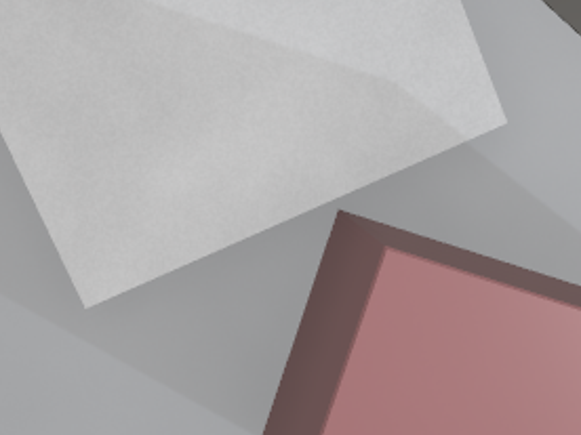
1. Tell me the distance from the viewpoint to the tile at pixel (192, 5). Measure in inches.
8.2 in
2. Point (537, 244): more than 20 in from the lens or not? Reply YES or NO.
NO
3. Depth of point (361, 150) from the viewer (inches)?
8.5 in
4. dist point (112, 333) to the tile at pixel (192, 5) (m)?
0.070 m
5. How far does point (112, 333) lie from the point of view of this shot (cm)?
22.1 cm
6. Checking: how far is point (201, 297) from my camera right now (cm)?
22.2 cm
